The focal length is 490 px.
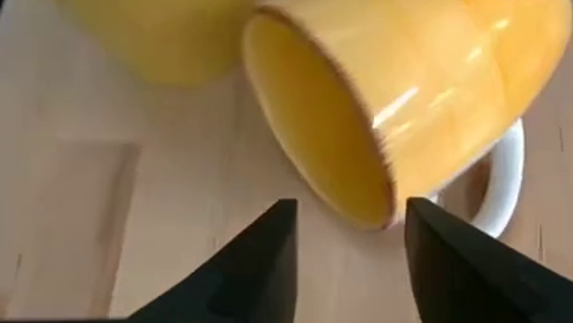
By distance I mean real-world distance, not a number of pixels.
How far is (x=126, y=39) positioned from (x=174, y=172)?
62 millimetres

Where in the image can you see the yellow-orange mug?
(424, 44)

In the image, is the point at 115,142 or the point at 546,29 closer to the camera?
the point at 546,29

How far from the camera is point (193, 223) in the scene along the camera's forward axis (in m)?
0.21

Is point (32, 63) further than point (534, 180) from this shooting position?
Yes

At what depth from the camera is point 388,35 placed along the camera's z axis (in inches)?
5.28

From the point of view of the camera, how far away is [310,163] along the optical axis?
19.6cm

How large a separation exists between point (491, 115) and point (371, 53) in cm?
4.6

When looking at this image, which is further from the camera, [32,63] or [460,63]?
[32,63]

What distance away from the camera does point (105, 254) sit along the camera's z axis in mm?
213

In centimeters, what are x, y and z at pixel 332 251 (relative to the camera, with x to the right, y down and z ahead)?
(2.0, 3.7, 20.2)

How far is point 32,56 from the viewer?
25.3 cm

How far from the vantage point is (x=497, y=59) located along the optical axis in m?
0.14

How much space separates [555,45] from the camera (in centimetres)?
15.8

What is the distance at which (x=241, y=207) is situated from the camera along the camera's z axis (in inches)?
8.40

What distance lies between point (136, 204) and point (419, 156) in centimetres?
13.4

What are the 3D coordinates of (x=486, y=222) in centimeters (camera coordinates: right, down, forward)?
(8.1, 2.4, 19.3)

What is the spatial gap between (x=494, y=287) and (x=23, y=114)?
0.24 metres
